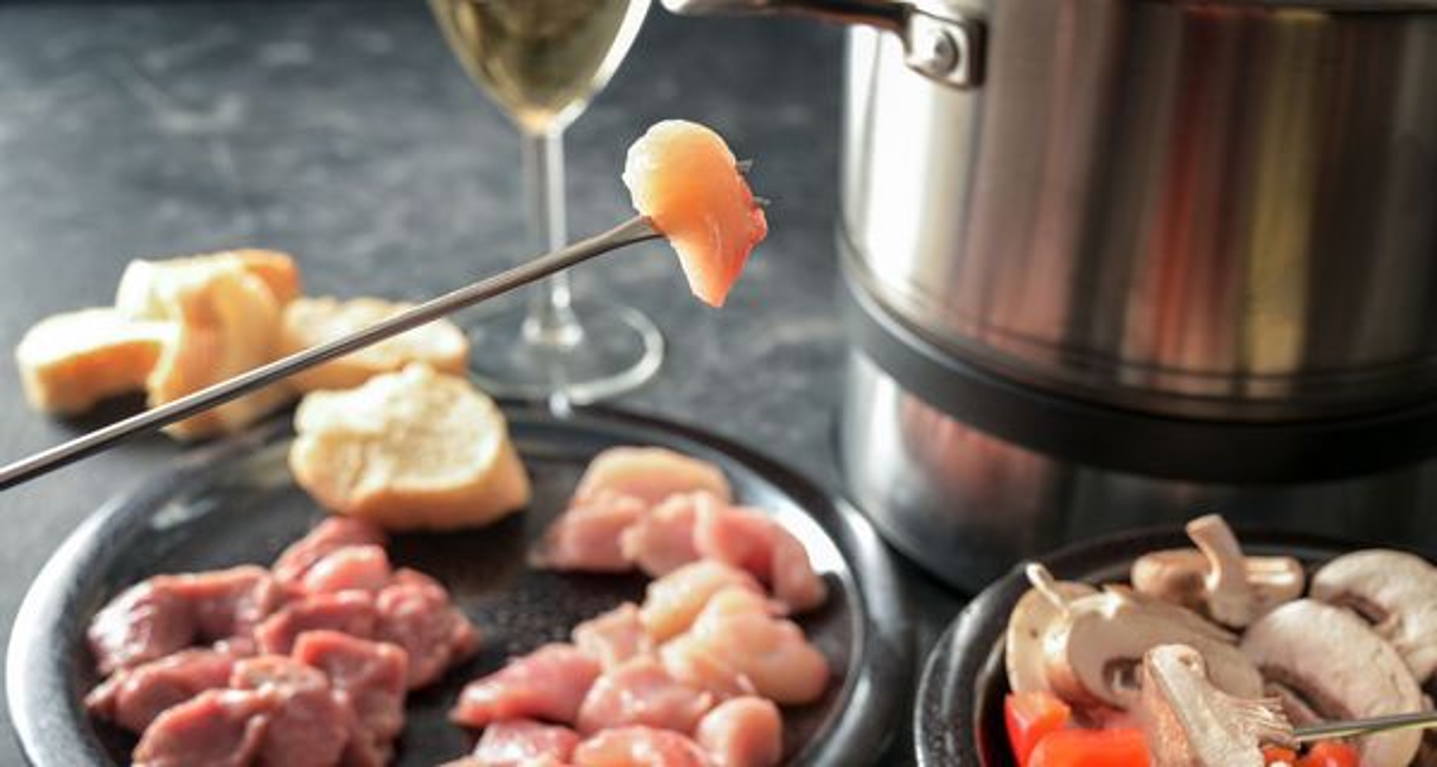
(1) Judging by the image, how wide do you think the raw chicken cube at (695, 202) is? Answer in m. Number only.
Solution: 0.022
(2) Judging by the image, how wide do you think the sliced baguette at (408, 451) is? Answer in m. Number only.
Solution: 0.048
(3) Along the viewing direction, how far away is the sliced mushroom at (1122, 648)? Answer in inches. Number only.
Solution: 27.5
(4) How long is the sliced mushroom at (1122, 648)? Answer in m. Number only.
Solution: 0.051
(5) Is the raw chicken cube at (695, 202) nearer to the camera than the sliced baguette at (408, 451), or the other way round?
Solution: raw chicken cube
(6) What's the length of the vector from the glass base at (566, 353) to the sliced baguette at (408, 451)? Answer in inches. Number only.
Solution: 4.7
